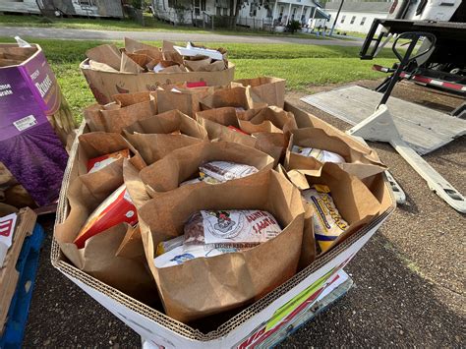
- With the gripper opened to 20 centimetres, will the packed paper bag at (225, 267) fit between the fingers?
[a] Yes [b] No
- b
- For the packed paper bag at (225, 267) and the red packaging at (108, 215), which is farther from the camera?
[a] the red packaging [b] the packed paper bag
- a
